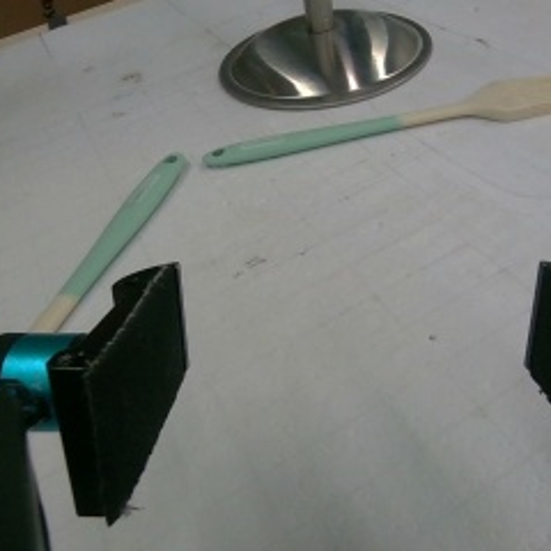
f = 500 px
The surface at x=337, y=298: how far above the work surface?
roughly 0.0cm
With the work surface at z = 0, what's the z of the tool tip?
roughly 6.5cm
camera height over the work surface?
roughly 15.2cm
